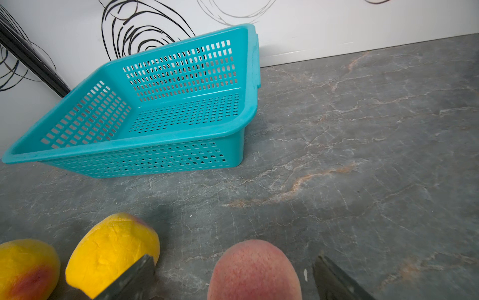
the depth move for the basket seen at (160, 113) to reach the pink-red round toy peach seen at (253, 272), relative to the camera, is closer
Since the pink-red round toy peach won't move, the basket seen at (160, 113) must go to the right in the image to meet it.
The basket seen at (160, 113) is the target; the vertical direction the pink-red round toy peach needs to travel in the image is up.
